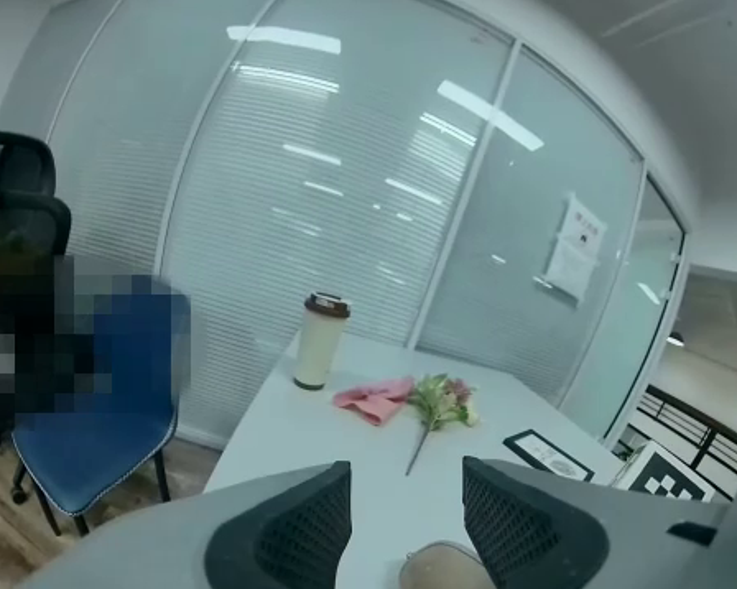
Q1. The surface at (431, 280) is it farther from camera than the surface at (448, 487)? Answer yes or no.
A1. Yes.

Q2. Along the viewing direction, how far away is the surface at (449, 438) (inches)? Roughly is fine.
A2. About 16 inches.

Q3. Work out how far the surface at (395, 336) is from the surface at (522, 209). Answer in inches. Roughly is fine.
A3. About 31 inches.

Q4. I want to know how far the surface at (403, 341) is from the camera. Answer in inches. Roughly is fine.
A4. About 39 inches.

